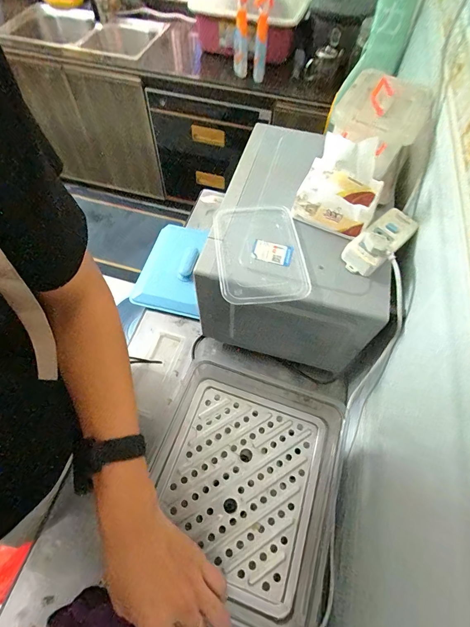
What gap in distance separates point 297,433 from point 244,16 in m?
1.34

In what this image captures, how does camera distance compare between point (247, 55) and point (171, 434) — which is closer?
point (171, 434)

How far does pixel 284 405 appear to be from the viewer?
56.0 cm

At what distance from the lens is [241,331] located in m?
0.67

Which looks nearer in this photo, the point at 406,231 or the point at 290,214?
the point at 406,231

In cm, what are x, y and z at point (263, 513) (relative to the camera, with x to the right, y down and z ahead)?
(4.3, 29.6, 47.7)

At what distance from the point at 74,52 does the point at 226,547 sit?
6.346ft

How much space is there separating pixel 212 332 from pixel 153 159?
1.41 meters

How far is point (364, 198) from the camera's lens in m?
0.51

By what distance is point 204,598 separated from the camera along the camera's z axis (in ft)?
1.06

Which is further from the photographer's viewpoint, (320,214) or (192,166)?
(192,166)

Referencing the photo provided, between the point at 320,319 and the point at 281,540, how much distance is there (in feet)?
1.10

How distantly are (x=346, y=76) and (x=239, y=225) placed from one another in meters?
0.92

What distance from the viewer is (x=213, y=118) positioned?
140.7 cm

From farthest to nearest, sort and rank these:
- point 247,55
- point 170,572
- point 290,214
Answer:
point 247,55
point 290,214
point 170,572

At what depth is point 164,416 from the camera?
2.317ft

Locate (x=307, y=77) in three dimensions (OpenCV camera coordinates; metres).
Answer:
(0.269, -0.881, 1.200)

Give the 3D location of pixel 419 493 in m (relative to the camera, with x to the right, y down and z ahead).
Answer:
(0.300, 0.292, 0.524)

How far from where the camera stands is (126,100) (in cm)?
153.8

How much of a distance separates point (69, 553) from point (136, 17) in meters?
2.00

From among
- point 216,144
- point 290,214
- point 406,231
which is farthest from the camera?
point 216,144

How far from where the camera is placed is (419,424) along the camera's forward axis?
542 millimetres

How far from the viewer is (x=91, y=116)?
162.8 cm
